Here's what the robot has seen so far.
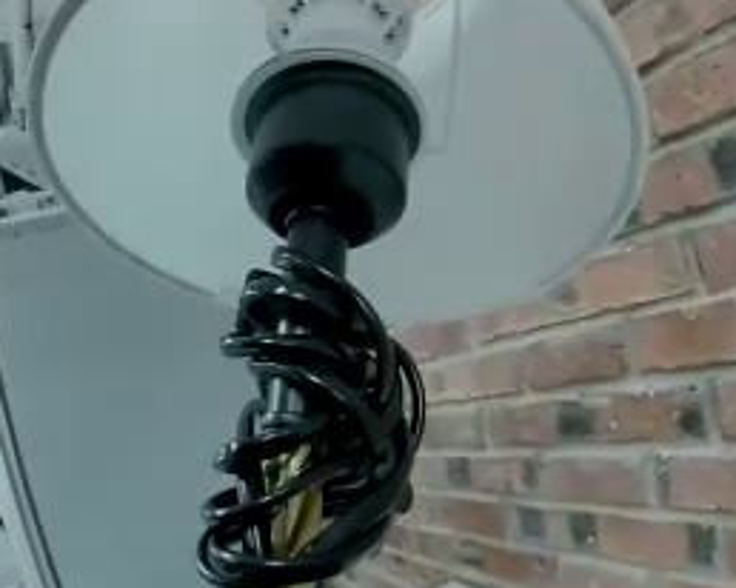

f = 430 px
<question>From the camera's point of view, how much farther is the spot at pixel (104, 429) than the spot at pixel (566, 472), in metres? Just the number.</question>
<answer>0.229</answer>
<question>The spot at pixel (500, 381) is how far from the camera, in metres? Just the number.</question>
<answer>0.488</answer>
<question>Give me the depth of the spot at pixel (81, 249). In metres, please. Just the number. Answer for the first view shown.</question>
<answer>0.736</answer>
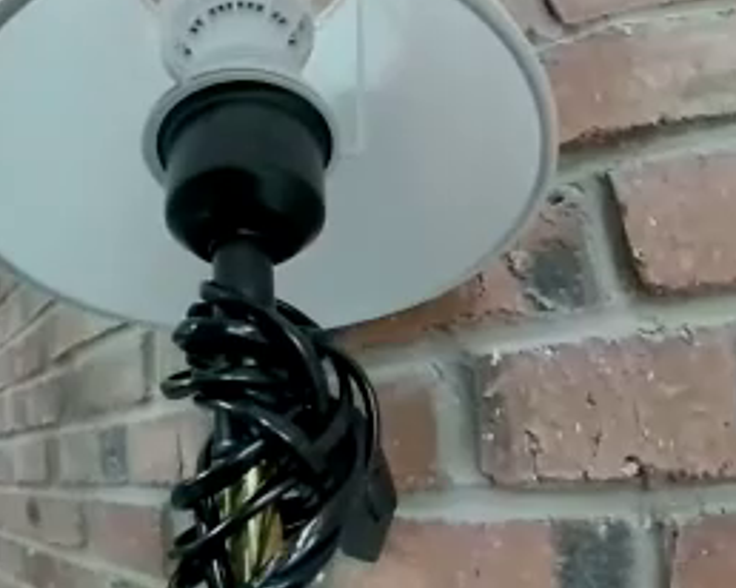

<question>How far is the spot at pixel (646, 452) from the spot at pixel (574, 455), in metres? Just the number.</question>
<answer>0.024</answer>
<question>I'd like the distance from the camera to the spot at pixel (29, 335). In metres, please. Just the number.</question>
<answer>0.361</answer>
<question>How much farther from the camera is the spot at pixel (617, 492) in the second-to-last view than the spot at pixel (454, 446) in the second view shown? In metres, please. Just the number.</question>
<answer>0.218</answer>
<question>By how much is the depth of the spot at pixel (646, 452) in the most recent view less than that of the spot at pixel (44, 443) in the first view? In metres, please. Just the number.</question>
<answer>0.447</answer>
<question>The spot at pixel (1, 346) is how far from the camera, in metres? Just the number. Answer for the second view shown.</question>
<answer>0.404</answer>
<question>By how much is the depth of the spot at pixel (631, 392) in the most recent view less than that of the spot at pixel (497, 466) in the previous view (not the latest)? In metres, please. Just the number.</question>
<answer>0.351</answer>
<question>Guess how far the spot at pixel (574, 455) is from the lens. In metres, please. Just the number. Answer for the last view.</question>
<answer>0.141</answer>
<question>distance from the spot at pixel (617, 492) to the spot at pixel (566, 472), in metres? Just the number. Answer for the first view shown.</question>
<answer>0.057</answer>
